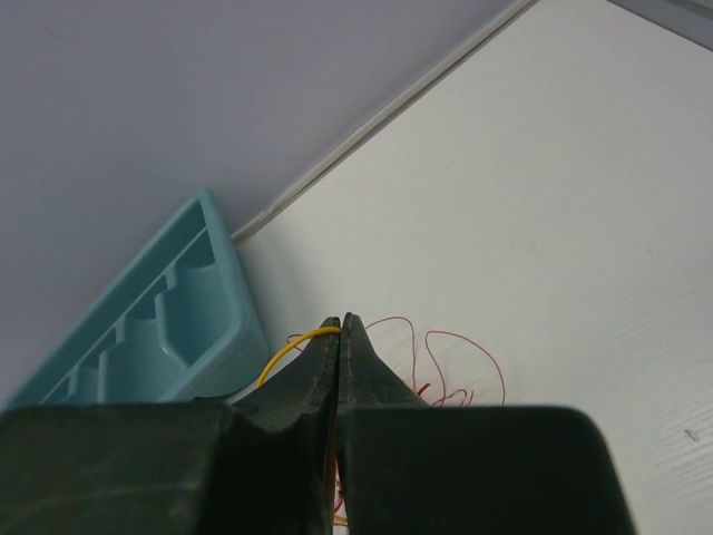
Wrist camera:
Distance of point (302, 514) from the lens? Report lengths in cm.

Approximately 6.3 centimeters.

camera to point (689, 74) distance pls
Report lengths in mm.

Close to 361 millimeters.

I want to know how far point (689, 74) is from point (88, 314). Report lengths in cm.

It comes to 77.4 centimeters.

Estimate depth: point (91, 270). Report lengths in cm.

The camera is 67.0 centimeters from point (91, 270).

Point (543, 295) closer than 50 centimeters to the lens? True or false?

True.

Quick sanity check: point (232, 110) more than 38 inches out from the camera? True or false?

False.

